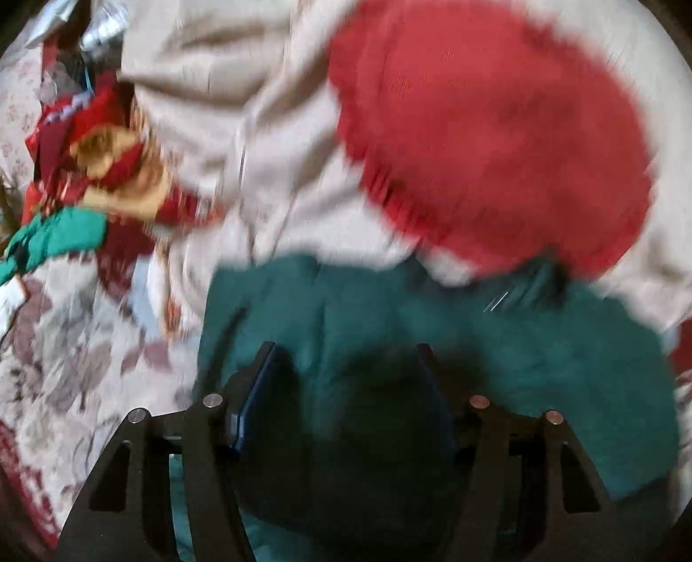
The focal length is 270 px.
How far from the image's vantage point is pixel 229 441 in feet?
0.208

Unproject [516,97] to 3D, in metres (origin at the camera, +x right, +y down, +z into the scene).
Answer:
(0.147, -0.160, 0.162)

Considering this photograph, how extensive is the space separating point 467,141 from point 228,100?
348 mm

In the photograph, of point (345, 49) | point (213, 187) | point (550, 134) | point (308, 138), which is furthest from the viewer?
point (213, 187)

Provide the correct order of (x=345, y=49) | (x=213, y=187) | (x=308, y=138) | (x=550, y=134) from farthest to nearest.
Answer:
1. (x=213, y=187)
2. (x=308, y=138)
3. (x=345, y=49)
4. (x=550, y=134)

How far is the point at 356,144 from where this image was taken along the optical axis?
263 mm

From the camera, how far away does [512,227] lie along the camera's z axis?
224 millimetres

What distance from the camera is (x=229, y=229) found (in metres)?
0.277

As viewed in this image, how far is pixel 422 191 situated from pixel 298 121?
173 millimetres

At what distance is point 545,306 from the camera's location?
0.668 feet

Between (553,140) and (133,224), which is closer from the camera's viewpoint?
(553,140)

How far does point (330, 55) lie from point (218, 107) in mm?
218

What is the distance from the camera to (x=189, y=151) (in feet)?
1.171

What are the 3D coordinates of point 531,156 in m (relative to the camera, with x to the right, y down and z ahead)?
(0.165, -0.112, 0.183)

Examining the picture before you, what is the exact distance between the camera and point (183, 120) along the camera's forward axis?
1.107 ft

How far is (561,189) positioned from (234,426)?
29.8 cm

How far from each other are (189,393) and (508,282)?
29.2 cm

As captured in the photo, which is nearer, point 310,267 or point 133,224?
point 310,267

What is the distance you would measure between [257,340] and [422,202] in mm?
192

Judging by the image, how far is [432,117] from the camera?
0.639ft

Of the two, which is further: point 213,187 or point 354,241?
point 213,187

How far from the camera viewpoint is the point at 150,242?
368 millimetres

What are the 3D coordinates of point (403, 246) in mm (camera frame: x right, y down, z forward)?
(62, -37, 285)
